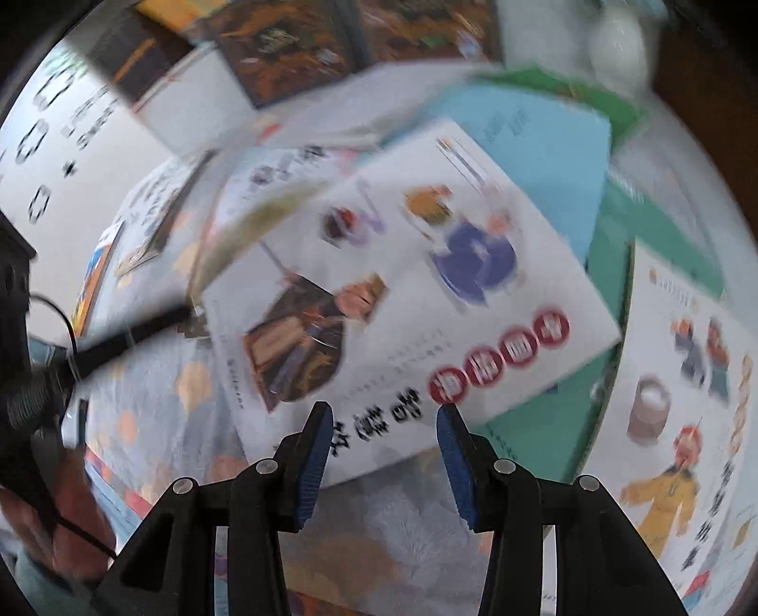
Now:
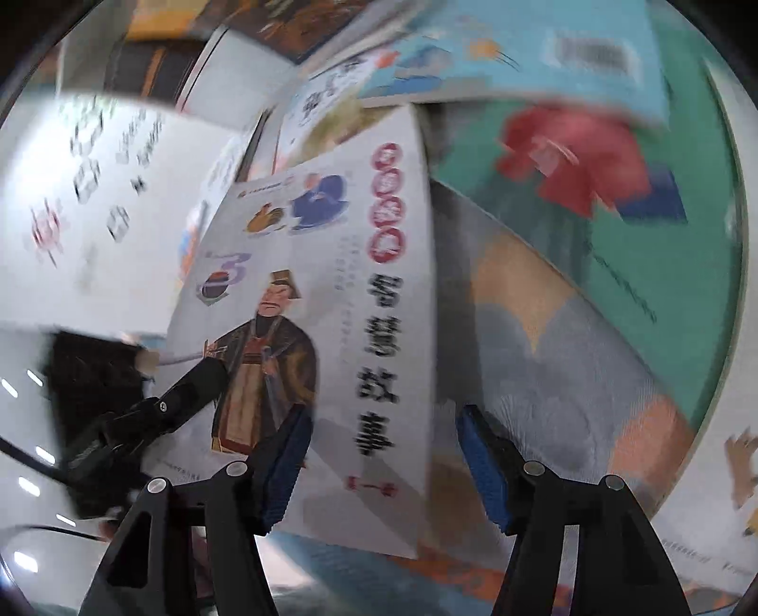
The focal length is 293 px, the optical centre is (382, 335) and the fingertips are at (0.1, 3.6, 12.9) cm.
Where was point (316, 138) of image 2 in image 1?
[255, 222]
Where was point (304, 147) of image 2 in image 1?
[241, 226]
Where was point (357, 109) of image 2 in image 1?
[307, 213]
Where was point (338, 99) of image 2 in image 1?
[288, 189]
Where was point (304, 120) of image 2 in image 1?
[248, 193]
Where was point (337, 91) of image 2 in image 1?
[290, 178]
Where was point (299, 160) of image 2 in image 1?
[233, 238]
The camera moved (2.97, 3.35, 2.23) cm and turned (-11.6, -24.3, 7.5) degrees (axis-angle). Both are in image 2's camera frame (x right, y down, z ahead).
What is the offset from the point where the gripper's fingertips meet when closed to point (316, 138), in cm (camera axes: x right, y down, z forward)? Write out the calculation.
Same point in image 1: (255, 222)
Lens distortion: too large to triangulate
Estimated depth: about 19.8 cm
Right of the camera: about -5.4 cm
Down from the camera: about -16.3 cm
Offset = (right, down, depth) - fingertips = (-5.4, -16.3, 19.8) - (0.1, 3.6, 12.9) = (-5.5, -19.9, 6.9) cm
Between the fingers? no
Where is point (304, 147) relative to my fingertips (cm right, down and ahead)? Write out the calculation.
Same point in image 1: (241, 226)
Lens distortion: too large to triangulate
Estimated depth: about 21.1 cm
Right of the camera: about -6.8 cm
Down from the camera: about -16.4 cm
Offset = (right, down, depth) - fingertips = (-6.8, -16.4, 21.1) - (0.1, 3.6, 12.9) = (-6.9, -20.0, 8.2) cm
Between the fingers? no
